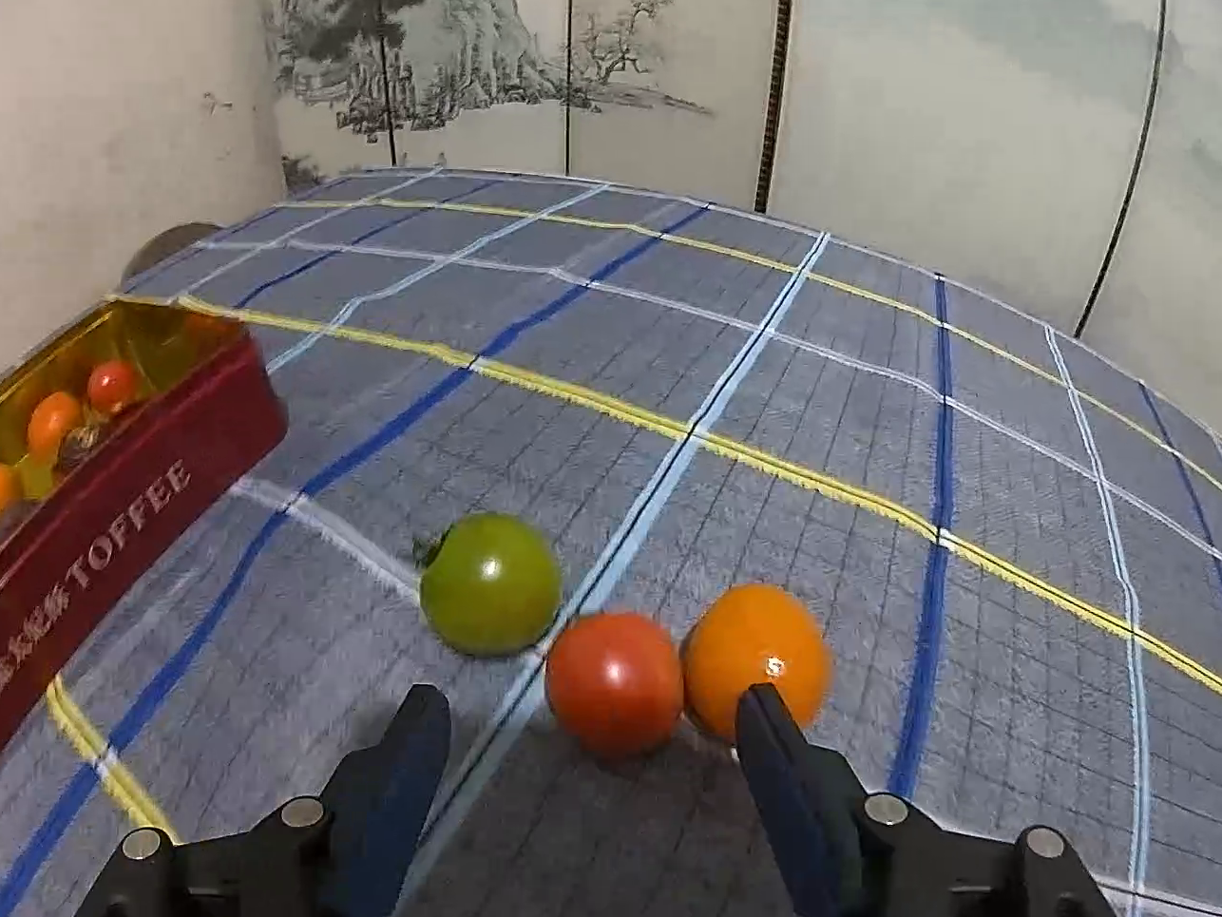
To slide the round orange fruit at (754, 659) horizontally in the image until it touches the green tomato at (489, 582), which way does the round orange fruit at (754, 659) move, left or right?
left
To separate the round orange fruit at (754, 659) from the green tomato at (489, 582) by inserting the gripper between them, on which side of the round orange fruit at (754, 659) does it enter in the image, right or left?
left
